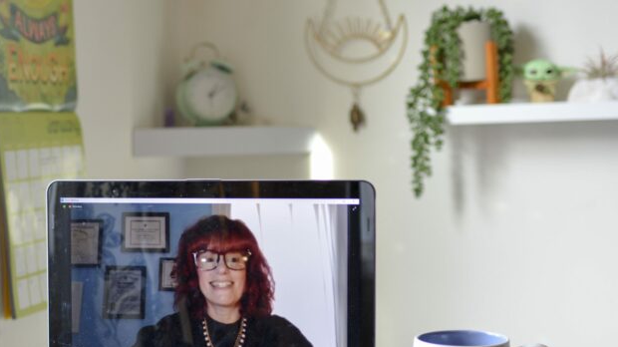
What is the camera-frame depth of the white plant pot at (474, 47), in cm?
245.5
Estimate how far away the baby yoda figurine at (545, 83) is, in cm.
240.6
